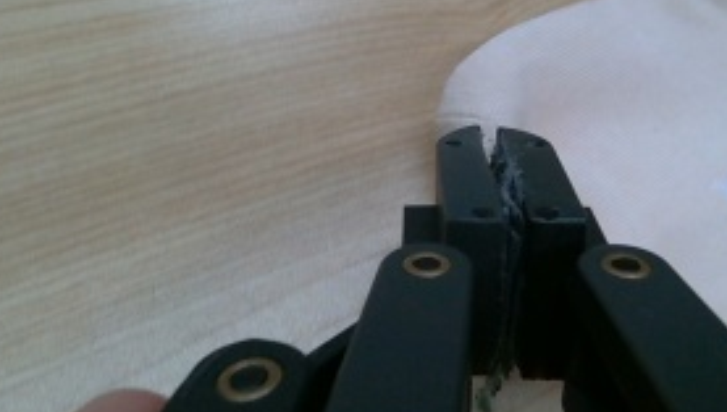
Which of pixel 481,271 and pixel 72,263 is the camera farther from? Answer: pixel 72,263
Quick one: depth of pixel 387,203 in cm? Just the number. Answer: 11.9
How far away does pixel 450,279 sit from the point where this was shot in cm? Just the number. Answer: 7.0
